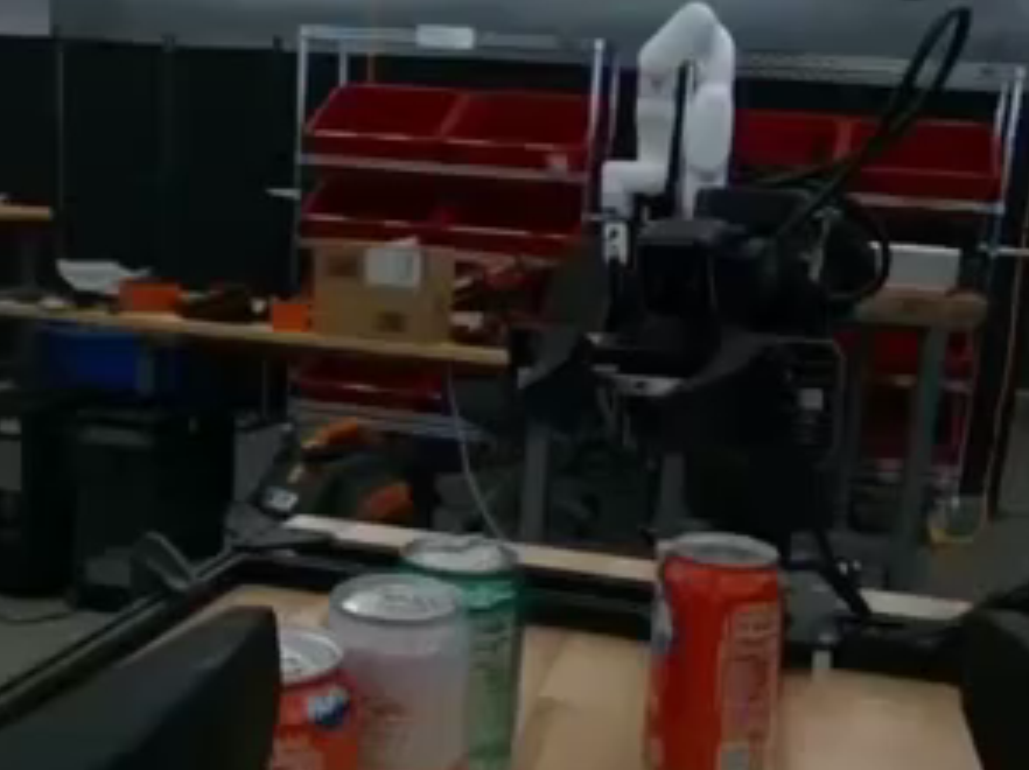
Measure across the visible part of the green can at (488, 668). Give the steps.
True size ~ 10.5 cm
Endpoints: (453, 536), (510, 746)
Size in the image = sqrt((510 - 453)**2 + (746 - 536)**2) = 218 px
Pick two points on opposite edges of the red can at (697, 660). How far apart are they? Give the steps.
True size ~ 6.2 cm
Endpoints: (653, 657), (778, 667)
Size in the image = sqrt((778 - 653)**2 + (667 - 657)**2) = 125 px
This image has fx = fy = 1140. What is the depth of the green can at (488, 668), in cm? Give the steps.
Distance from the camera = focal length * true size / size in the image = 1140 * 10.5 / 218 = 54.9 cm
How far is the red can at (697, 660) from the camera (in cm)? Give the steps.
Distance from the camera = focal length * true size / size in the image = 1140 * 6.2 / 125 = 56.5 cm
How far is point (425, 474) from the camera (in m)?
2.797
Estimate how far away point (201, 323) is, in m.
3.027
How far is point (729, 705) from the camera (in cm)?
56.3
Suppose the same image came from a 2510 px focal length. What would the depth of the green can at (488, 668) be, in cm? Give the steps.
Distance from the camera = focal length * true size / size in the image = 2510 * 10.5 / 218 = 120.9 cm
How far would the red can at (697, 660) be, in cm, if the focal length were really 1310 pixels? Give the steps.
Distance from the camera = focal length * true size / size in the image = 1310 * 6.2 / 125 = 65.0 cm
